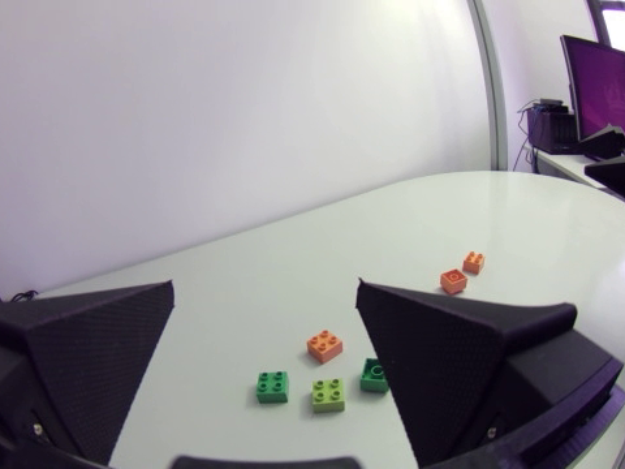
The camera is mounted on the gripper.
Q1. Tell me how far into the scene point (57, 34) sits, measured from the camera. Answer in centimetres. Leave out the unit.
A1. 36.6

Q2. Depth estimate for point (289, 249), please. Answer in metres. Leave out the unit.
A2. 0.629

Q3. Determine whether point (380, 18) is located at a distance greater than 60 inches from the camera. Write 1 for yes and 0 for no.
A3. 0

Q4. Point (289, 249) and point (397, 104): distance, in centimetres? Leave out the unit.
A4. 64.0

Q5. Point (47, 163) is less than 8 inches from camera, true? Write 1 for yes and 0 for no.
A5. 0

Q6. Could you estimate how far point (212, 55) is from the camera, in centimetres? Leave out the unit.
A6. 59.2

